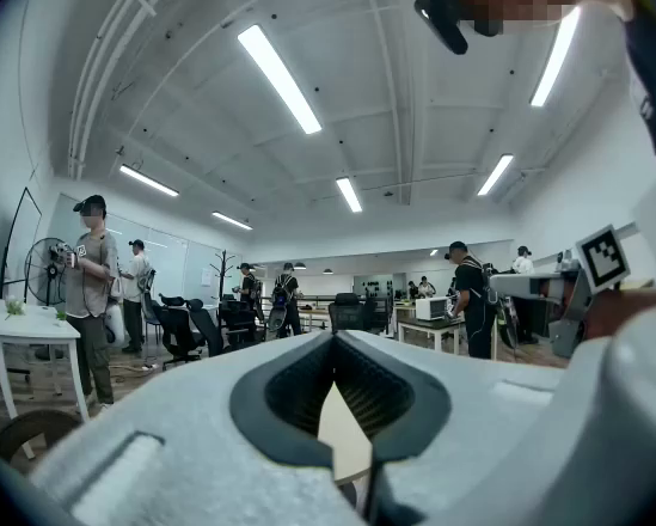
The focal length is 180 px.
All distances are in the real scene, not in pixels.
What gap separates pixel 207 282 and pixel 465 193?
7.329 m

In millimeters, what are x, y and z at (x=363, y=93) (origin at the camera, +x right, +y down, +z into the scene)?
(466, -2259, 1801)

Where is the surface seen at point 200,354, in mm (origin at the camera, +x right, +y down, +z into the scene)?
(-1898, 1393, 2270)

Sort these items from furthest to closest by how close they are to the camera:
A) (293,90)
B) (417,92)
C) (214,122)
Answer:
(214,122) > (417,92) > (293,90)

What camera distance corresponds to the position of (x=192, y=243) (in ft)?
13.793

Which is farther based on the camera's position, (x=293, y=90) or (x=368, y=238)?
(x=368, y=238)

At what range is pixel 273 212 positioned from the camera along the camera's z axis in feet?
18.890

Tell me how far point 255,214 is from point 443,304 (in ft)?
18.017

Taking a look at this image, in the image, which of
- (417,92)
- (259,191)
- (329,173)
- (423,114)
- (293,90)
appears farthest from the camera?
(259,191)

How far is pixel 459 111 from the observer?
1737mm

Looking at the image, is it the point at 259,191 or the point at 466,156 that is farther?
the point at 259,191

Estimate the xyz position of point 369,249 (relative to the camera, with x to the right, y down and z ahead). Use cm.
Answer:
(109.2, -35.3, 462.1)

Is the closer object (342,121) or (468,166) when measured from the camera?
(342,121)

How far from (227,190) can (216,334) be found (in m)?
3.559

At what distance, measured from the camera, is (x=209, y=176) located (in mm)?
3539

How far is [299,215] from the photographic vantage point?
5.540 meters

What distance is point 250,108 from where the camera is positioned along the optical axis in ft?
6.707

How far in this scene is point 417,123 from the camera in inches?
77.53

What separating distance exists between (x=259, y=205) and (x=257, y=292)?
284.9cm

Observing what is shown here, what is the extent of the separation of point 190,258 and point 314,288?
3969mm

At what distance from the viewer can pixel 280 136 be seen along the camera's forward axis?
2666mm

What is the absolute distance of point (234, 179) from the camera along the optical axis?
12.536 ft

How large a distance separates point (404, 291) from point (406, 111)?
467.5 cm
